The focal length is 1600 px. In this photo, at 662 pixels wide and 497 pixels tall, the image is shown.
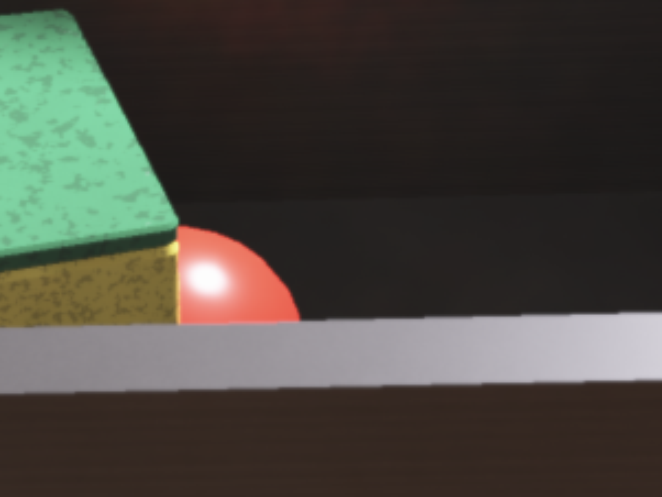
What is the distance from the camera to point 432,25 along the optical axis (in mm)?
475

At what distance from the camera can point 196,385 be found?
0.226m

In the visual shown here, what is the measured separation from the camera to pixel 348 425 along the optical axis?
0.753 feet

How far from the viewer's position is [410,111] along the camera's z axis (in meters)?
0.496

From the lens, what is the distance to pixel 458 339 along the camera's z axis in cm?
22.9
